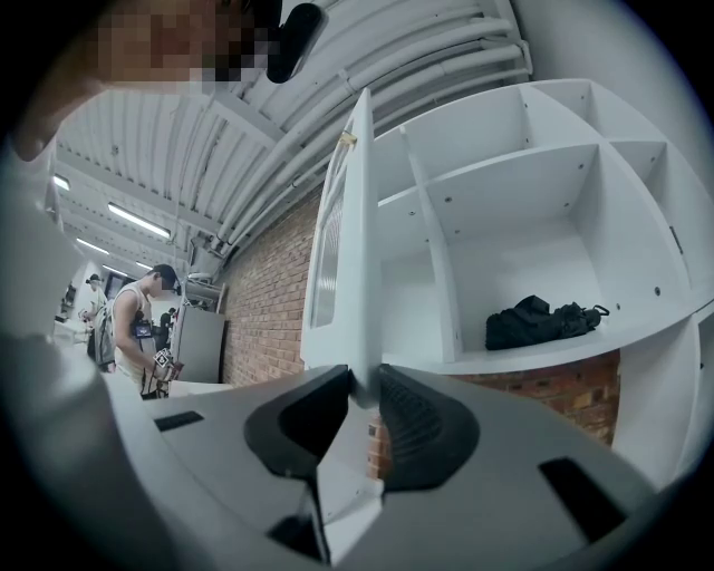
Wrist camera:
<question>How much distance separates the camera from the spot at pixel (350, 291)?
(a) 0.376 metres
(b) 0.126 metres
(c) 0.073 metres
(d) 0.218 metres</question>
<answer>b</answer>
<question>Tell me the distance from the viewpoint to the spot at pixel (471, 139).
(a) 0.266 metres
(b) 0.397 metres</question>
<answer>b</answer>
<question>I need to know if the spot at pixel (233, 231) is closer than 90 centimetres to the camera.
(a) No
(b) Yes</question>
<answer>a</answer>
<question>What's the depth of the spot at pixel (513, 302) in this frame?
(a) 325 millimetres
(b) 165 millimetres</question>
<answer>a</answer>
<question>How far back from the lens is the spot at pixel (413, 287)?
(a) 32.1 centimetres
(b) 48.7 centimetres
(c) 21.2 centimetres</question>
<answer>b</answer>
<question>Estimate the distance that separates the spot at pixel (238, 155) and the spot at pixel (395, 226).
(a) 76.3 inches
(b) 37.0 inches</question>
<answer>a</answer>
